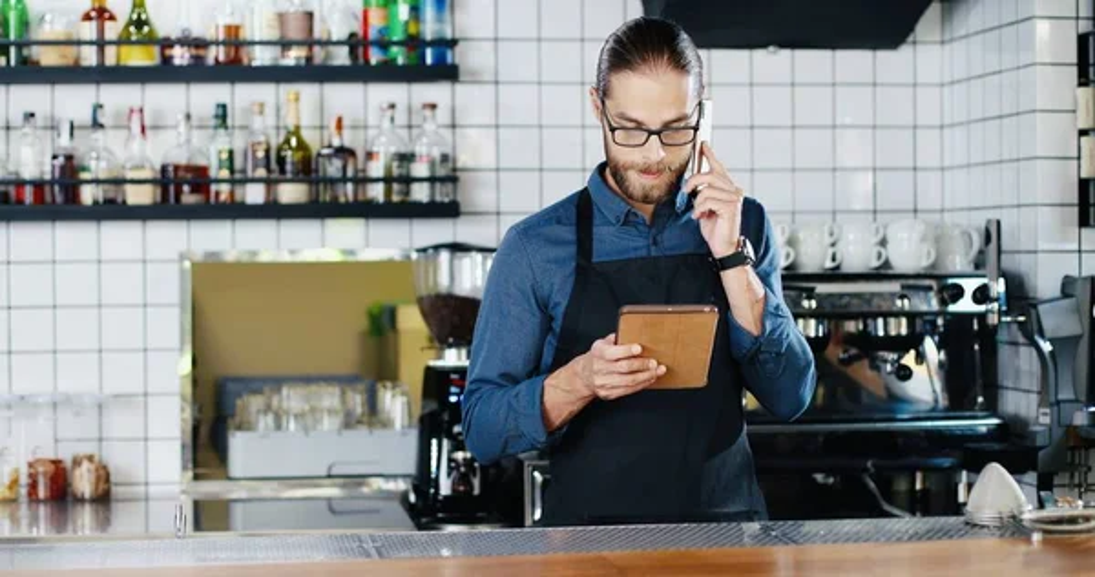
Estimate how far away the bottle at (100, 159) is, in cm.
439.5
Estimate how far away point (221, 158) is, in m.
4.42
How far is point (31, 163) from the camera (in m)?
4.39
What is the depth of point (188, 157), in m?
4.41
